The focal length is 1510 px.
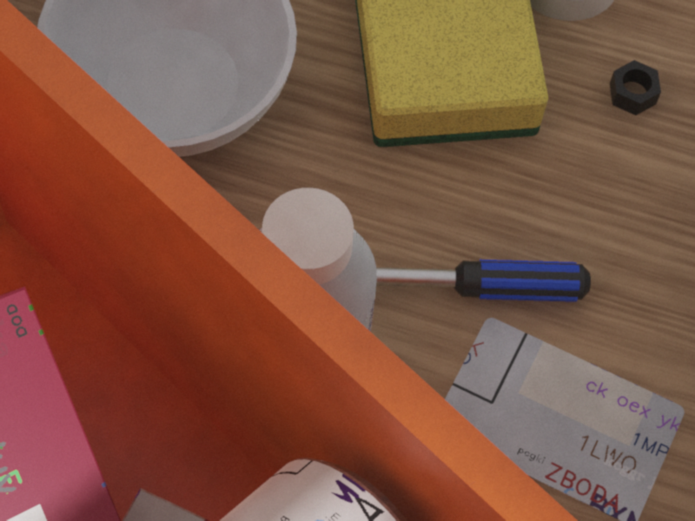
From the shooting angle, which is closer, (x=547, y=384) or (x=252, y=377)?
(x=252, y=377)

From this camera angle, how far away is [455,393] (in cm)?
59.5

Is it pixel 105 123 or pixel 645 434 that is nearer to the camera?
pixel 105 123

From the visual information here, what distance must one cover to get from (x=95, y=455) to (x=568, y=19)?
0.931 ft

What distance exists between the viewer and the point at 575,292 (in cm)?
60.4

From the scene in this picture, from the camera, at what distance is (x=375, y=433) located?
43.3cm

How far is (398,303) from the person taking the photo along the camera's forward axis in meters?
0.612

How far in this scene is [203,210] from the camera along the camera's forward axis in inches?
17.16

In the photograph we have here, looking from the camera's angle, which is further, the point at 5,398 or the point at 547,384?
the point at 547,384

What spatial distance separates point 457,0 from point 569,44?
60 mm

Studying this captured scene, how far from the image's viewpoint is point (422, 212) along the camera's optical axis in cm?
63.1

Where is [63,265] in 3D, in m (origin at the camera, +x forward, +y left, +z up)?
(0.594, 0.111, -0.002)

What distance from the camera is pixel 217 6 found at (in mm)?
657

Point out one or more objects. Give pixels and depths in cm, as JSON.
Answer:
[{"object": "card", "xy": [565, 419], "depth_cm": 59.1}, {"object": "nut", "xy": [638, 76], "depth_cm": 65.8}]

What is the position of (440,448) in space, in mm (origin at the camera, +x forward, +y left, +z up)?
(406, -25, -50)

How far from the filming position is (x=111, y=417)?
1.914 ft

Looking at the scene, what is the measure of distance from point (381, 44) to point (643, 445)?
0.643ft

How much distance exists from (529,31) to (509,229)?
0.085m
